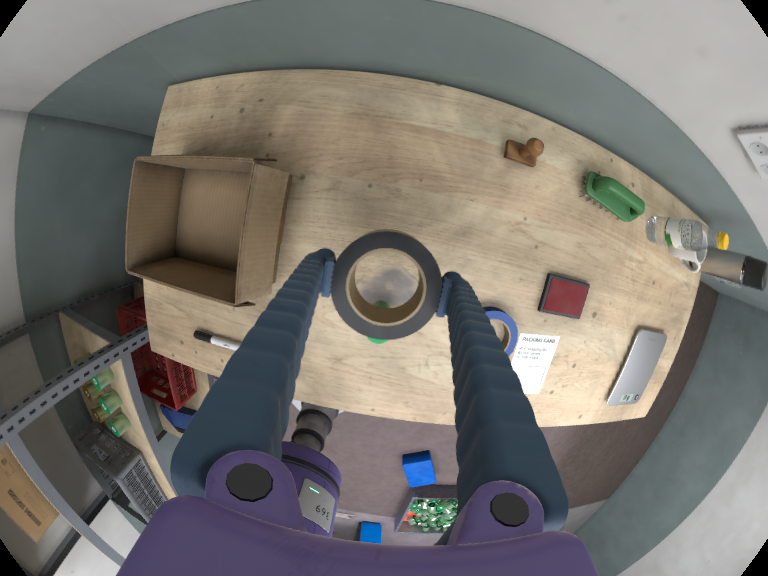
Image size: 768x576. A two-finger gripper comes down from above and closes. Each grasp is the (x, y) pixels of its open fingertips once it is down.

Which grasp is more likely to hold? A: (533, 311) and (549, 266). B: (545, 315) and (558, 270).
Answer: B

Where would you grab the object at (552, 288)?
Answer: [[556, 318], [569, 274]]

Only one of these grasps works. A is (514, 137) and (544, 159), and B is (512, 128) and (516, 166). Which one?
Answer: A

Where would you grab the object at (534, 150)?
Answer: [[512, 134], [544, 165]]

